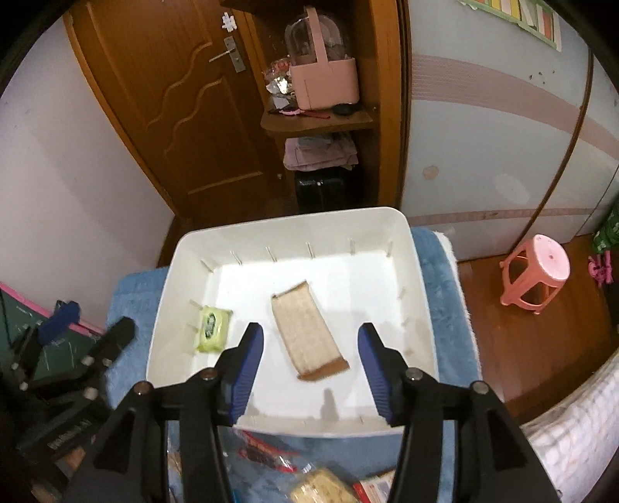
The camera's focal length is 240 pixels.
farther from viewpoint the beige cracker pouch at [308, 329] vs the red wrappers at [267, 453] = the beige cracker pouch
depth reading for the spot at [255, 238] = 32.3 centimeters
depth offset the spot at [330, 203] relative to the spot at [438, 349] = 68.3 centimeters
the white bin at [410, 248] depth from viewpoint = 24.2 centimeters
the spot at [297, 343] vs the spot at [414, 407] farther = the spot at [297, 343]
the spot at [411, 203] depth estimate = 68.3 centimeters
